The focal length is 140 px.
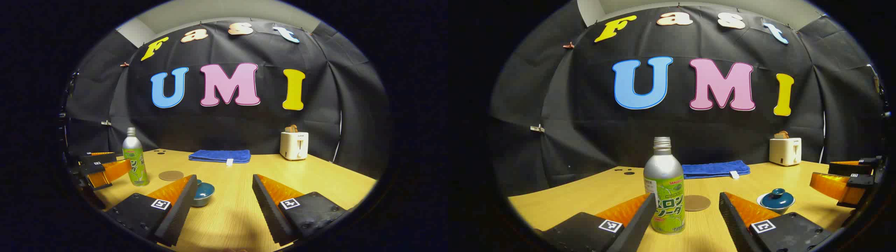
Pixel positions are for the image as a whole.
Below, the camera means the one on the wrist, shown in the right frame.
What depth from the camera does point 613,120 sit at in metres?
0.556

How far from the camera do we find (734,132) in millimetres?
553

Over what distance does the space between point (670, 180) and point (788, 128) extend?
2.549ft

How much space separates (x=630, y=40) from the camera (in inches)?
21.14

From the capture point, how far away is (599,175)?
0.466 metres

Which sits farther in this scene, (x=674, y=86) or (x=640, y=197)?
(x=674, y=86)

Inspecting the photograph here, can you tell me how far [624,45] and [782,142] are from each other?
91.9 cm

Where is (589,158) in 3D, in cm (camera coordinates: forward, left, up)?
(56.1, 41.4, -17.3)

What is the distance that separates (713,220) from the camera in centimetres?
17.4

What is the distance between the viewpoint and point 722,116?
1.768 ft

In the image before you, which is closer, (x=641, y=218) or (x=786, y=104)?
(x=641, y=218)

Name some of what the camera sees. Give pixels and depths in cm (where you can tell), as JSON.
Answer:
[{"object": "wooden table", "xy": [706, 240]}, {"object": "teal teacup", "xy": [775, 200], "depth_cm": 12.2}, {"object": "silver water bottle", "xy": [665, 189]}, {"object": "round brown coaster", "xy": [697, 202], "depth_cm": 25.4}]

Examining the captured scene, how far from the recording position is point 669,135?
563 mm

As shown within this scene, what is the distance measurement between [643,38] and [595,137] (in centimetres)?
59.3

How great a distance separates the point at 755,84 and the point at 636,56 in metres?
0.566

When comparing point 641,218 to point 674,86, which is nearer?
point 641,218

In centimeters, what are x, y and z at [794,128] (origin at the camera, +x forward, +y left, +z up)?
(55.5, -71.8, -0.6)

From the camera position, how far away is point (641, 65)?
532 mm
